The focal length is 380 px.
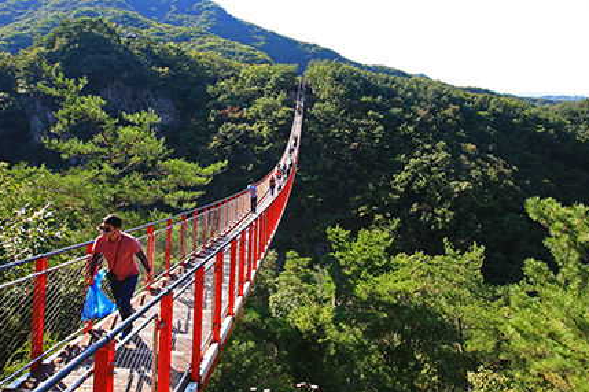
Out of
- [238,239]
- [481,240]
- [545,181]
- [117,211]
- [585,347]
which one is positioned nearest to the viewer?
[238,239]

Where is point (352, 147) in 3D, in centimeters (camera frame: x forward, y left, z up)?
(3494, -534, 456)

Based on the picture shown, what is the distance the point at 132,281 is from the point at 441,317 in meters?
12.1

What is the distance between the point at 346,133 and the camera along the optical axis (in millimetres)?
36075

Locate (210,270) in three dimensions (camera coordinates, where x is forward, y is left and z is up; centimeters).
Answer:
(499, 107, -95)

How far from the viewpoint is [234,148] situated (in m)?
34.7

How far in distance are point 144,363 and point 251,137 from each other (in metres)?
33.0

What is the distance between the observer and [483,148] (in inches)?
1555

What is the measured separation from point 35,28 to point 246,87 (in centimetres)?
4208

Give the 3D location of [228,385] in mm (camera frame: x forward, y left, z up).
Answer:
(7910, 1308, -3768)

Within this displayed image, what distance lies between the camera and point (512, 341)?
7074 millimetres

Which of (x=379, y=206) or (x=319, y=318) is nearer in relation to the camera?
(x=319, y=318)

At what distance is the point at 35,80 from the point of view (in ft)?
114

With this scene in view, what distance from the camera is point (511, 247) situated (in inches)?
1137

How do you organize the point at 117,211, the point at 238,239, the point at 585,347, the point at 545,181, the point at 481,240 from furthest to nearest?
the point at 545,181, the point at 481,240, the point at 117,211, the point at 585,347, the point at 238,239

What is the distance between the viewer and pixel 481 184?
30.5 meters

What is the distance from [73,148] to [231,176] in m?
22.8

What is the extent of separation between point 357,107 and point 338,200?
1400 centimetres

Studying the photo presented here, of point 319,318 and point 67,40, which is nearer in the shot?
point 319,318

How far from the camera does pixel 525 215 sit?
29582mm

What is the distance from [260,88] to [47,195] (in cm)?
3541

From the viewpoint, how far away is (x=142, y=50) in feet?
138

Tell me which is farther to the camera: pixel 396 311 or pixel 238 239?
pixel 396 311
